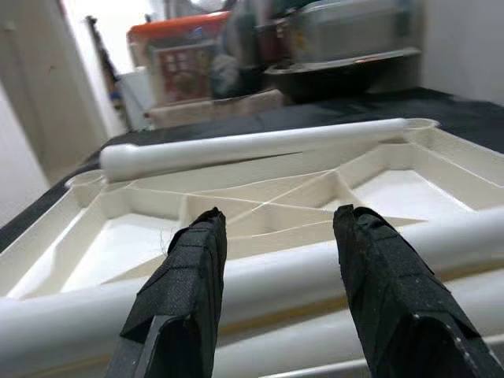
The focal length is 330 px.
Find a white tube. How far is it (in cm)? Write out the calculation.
Pixel: (124, 161)
Edges: (101, 165), (404, 129)
Span in pixels = √((404 − 101)² + (165 − 129)²) = 305 px
Actual span ≈ 38.1 cm
Distance = focal length × actual span ÷ span in pixels = 330 × 38.1 ÷ 305 = 41.2 cm
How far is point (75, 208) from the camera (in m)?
0.413
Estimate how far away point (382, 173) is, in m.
0.383
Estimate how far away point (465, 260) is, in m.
0.173
